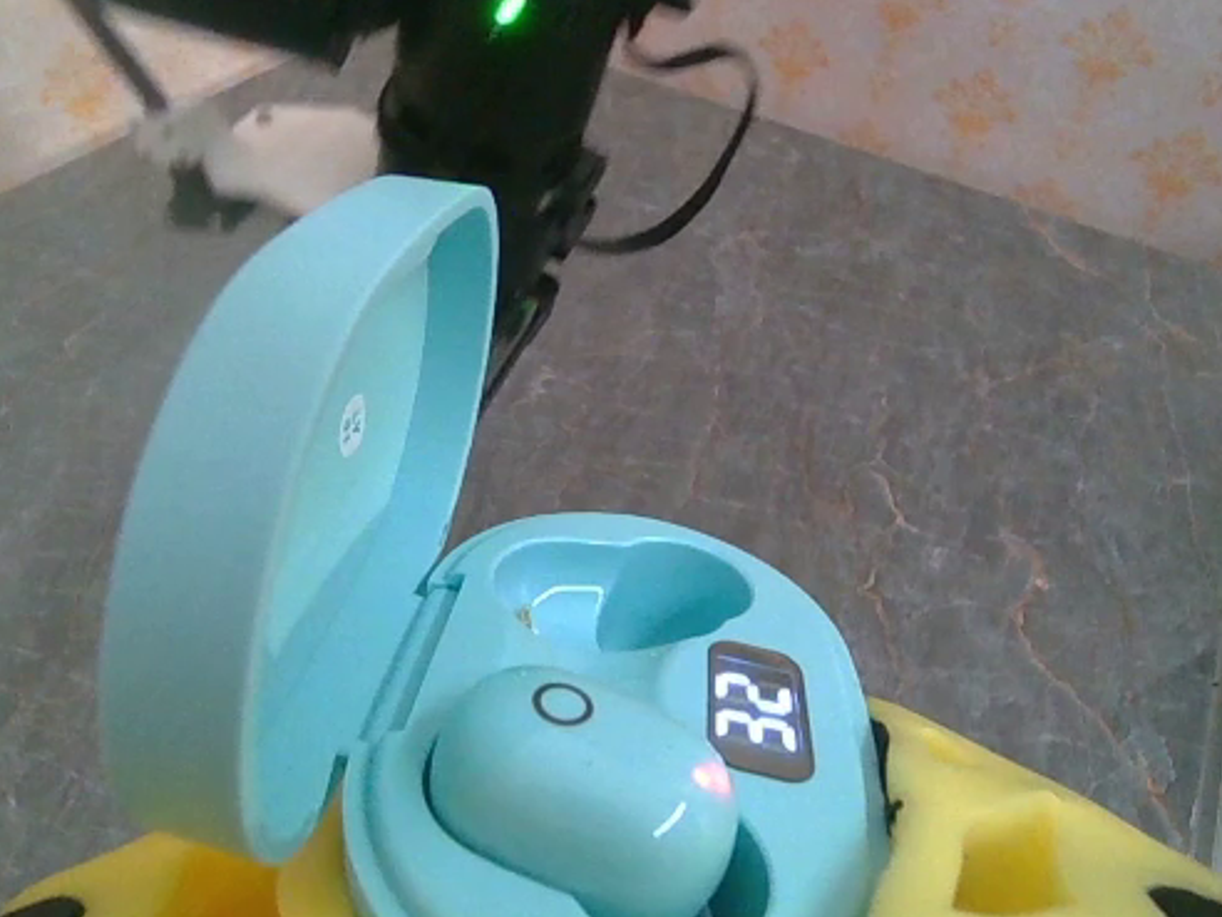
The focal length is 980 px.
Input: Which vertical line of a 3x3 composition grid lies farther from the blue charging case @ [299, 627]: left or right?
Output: Right
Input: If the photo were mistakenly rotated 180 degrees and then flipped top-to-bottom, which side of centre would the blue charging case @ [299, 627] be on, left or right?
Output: Right
